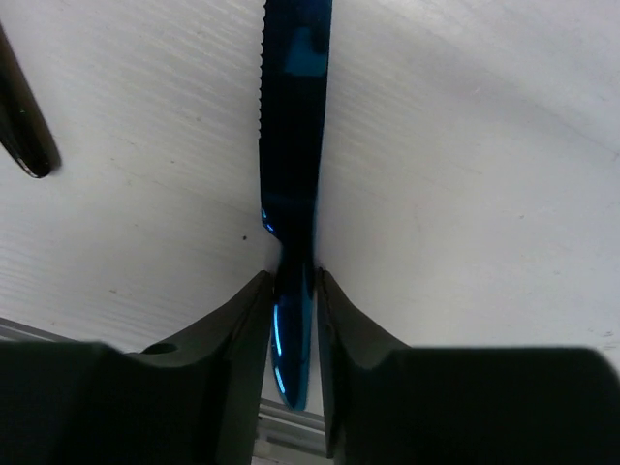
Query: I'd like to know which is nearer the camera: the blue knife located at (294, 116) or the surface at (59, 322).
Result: The blue knife located at (294, 116) is closer to the camera.
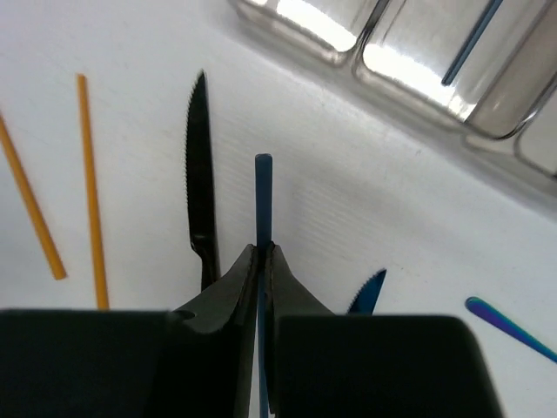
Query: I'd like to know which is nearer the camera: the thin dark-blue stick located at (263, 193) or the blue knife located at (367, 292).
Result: The thin dark-blue stick is closer to the camera.
